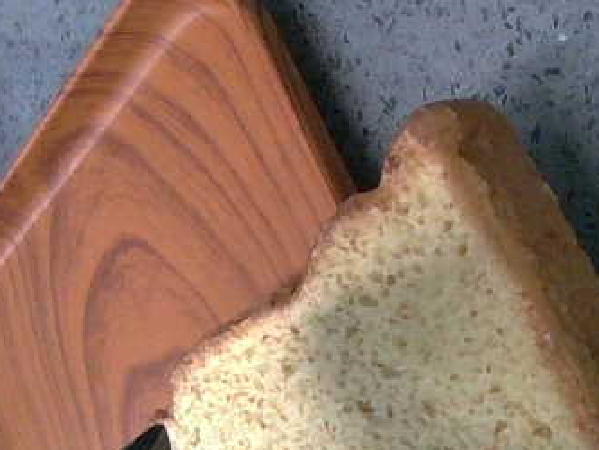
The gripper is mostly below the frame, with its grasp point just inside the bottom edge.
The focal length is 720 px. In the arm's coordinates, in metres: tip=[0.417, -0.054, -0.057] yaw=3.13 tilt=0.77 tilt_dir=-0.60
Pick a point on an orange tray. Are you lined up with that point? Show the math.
Orange tray: at (173, 188)
Going straight down, the gripper lands at: (461, 436)
Offset right in the picture ≈ -0.106 m
Offset up in the picture ≈ 0.035 m
Picture right, in the arm's axes = (cos(yaw), sin(yaw)) = (cos(3.13), sin(3.13)) = (-1.000, 0.012)
Picture up, in the arm's axes = (-sin(yaw), cos(yaw)) = (-0.012, -1.000)
Move = offset right · picture right + offset up · picture up = -0.106 · (-1.000, 0.012) + 0.035 · (-0.012, -1.000) = (0.106, -0.036) m
New position = tip + move = (0.417, -0.054) + (0.106, -0.036) = (0.523, -0.090) m
Distance to move = √(0.106² + (-0.036)²) = 0.112 m
Lined up (within 0.02 m)? 0.112 ≥ 0.02, so no
